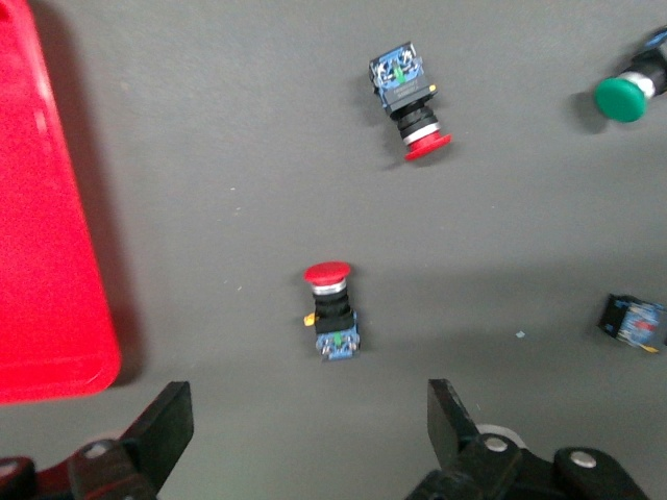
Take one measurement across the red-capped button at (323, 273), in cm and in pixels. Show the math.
True span ≈ 3.6 cm
Endpoints: (304, 273), (348, 273)
Span in pixels = 348 − 304 = 44 px
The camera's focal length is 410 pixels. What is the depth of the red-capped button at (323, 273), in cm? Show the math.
Depth = focal length × true span ÷ span in pixels = 410 × 3.6 ÷ 44 = 33.5 cm
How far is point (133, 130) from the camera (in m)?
0.326
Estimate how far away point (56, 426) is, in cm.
38.8
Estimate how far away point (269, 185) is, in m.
0.335
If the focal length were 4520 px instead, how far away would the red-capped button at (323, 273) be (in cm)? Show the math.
Depth = focal length × true span ÷ span in pixels = 4520 × 3.6 ÷ 44 = 369.8 cm
